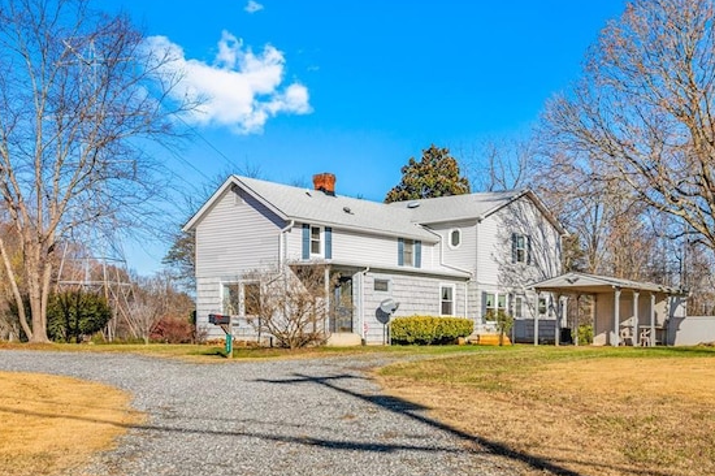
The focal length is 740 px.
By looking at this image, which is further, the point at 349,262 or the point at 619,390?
the point at 349,262

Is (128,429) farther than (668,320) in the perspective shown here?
No

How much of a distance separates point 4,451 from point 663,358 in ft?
53.7

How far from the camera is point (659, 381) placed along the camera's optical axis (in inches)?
519

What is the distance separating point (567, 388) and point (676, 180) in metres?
15.3

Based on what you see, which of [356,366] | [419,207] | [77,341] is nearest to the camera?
[356,366]

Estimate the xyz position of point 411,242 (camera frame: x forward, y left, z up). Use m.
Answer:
(29.69, -2.16, -0.18)

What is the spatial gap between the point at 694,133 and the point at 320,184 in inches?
562

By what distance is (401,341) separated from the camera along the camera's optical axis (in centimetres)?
2572

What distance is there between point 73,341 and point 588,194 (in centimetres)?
1951

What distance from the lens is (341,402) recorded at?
1035 cm

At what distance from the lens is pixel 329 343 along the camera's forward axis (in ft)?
76.9

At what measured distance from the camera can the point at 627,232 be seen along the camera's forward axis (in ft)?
90.9

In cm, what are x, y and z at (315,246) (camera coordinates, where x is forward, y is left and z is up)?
(2602, 147, -29)

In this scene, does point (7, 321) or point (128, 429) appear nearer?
point (128, 429)

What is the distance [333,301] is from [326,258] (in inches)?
86.9

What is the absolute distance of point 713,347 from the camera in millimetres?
23502

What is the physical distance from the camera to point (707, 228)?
2530 cm

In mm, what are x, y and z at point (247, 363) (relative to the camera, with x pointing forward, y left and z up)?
(16727, 2458, -2810)

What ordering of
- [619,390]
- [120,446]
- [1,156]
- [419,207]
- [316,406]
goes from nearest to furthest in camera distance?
[120,446] < [316,406] < [619,390] < [1,156] < [419,207]

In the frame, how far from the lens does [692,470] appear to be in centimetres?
658

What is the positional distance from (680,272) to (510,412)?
127ft

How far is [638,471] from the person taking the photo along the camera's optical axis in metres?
6.50
